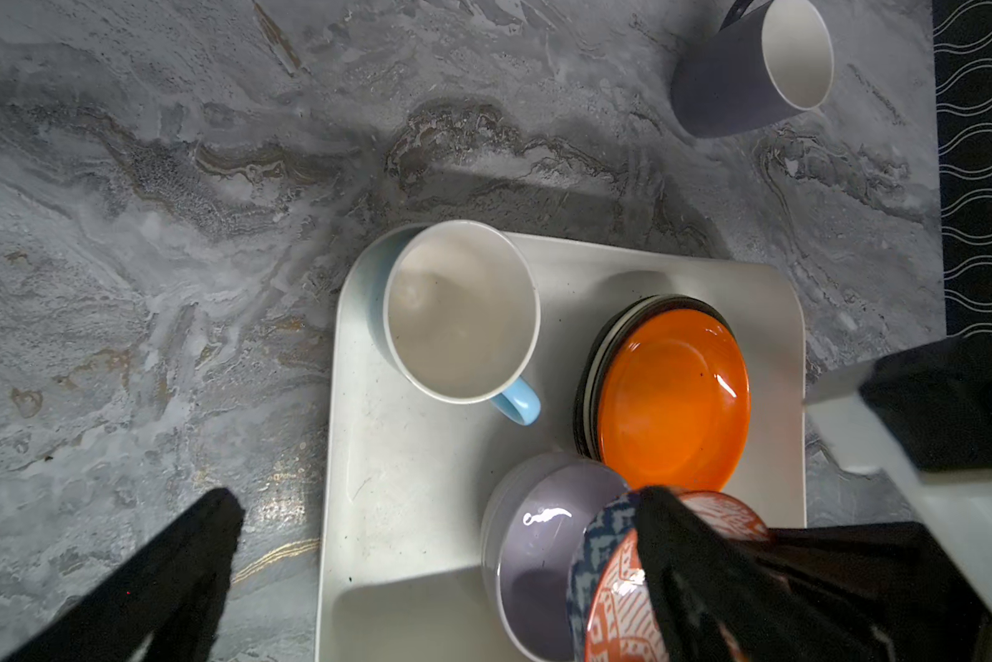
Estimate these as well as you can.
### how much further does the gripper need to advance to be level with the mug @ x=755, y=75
Close to 29.2 centimeters.

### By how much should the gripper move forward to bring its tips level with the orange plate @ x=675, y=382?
20.2 centimeters or so.

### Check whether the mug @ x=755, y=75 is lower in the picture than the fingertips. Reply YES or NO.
NO.

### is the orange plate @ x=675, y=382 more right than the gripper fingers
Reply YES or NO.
YES.

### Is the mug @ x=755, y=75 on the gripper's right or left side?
It's right for the mug @ x=755, y=75.

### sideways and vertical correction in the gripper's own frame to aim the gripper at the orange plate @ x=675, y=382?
Shift 19.4 centimeters right and 13.7 centimeters down.

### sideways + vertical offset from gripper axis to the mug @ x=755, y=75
It's 25.1 centimeters right and 7.0 centimeters up in the gripper's frame.

